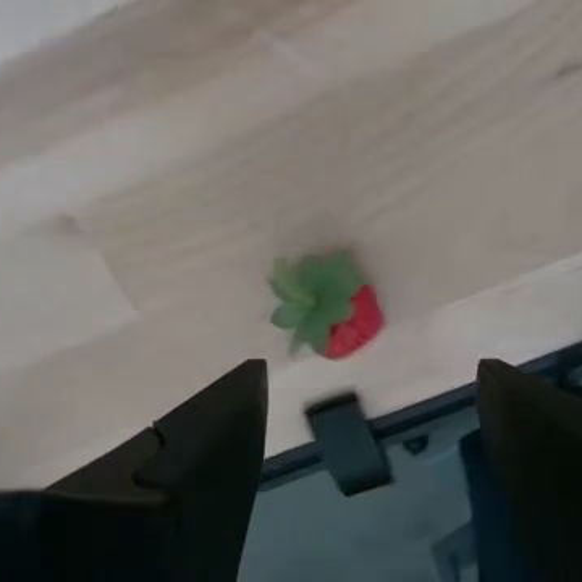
* **fingertip distance (the red strawberry at pixel (351, 332)):** 2.7 inches
